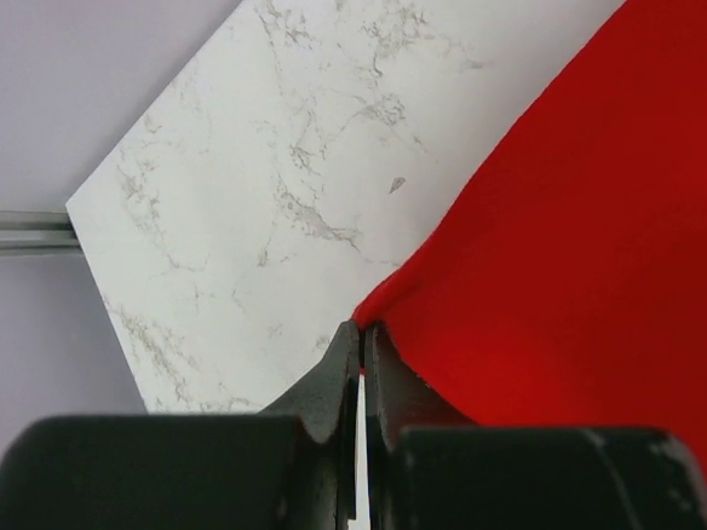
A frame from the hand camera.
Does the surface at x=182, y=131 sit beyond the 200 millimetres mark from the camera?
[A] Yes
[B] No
A
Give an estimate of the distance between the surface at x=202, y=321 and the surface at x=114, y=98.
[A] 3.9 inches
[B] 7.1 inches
B
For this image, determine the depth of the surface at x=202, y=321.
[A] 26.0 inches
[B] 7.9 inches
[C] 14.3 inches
C
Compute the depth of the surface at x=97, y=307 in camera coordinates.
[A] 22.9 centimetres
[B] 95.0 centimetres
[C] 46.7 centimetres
C
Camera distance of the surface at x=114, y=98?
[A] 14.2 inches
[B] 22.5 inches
A
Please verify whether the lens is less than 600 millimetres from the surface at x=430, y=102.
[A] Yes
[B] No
A
